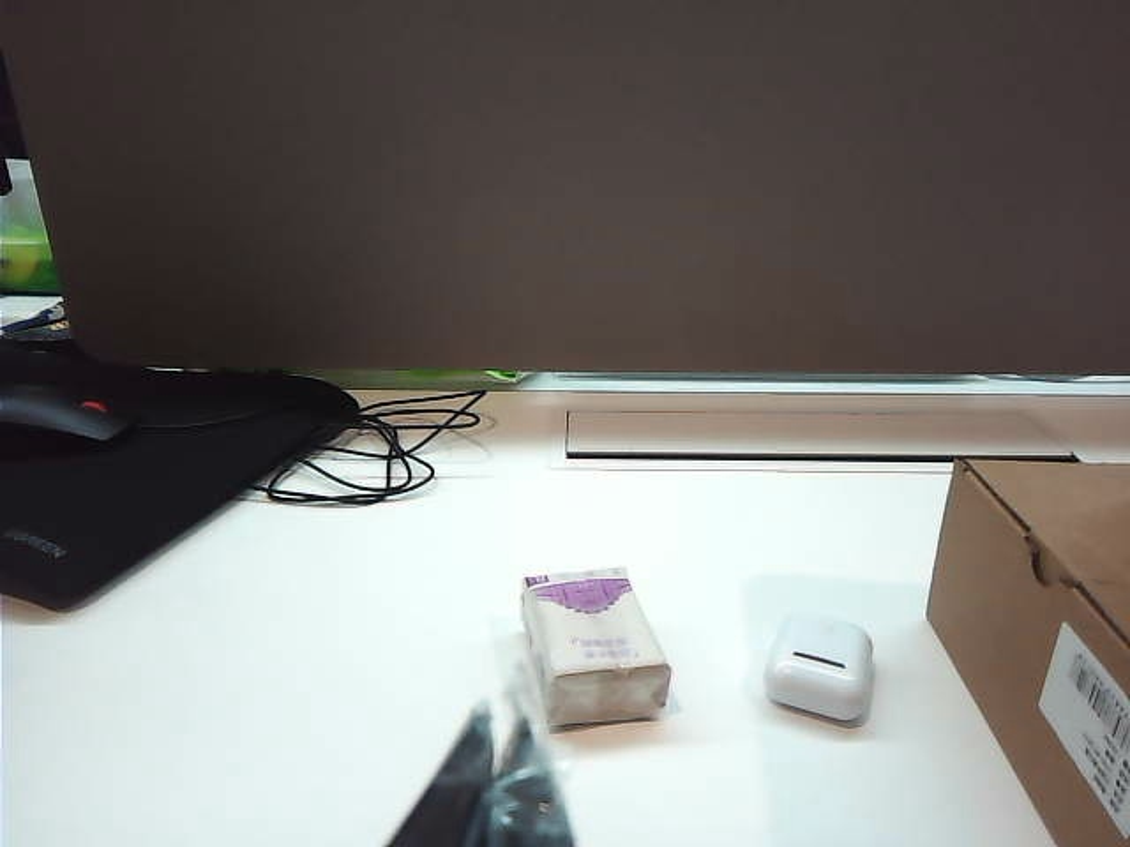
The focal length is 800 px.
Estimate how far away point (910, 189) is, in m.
0.606
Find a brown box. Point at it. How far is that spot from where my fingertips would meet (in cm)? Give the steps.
Where the fingertips would meet: pixel (501, 746), depth ≈ 9.5 cm
Brown box: pixel (1030, 590), depth ≈ 31.2 cm
Forward = object depth - fingertip depth = 31.2 - 9.5 = 21.7 cm
Right of the fingertips ≈ 18.3 cm
Down from the fingertips ≈ 2.6 cm
Straight-line distance = sqrt(forward^2 + right^2 + down^2) = sqrt(21.7^2 + 18.3^2 + 2.6^2) = 28.5 cm
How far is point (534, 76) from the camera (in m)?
0.568
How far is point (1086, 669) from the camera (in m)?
0.275
